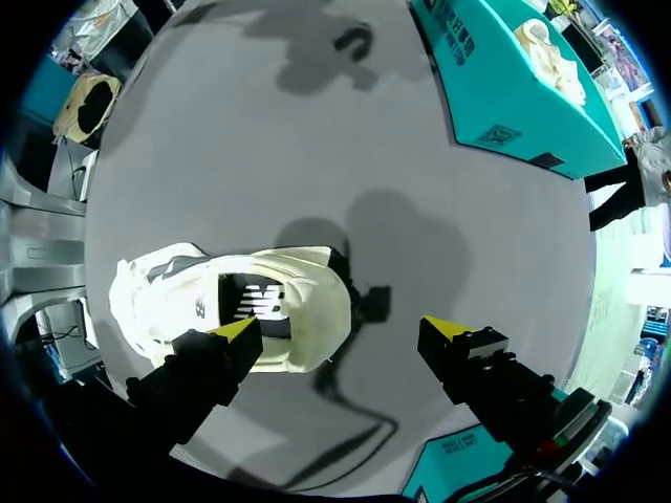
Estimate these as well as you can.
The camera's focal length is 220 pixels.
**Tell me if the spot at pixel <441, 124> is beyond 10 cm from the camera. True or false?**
True.

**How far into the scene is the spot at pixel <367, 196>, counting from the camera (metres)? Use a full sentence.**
The distance from the camera to the spot at pixel <367, 196> is 0.211 m.

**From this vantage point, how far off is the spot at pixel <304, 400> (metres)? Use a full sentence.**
From the lens, the spot at pixel <304, 400> is about 0.201 m away.

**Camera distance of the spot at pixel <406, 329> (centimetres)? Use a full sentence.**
The camera sees the spot at pixel <406, 329> at a depth of 20.6 cm.

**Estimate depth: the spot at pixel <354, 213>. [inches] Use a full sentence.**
The z-distance from the camera to the spot at pixel <354, 213> is 8.3 in.

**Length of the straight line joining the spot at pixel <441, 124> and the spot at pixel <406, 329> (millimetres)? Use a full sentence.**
The spot at pixel <441, 124> and the spot at pixel <406, 329> sit about 233 mm from each other.

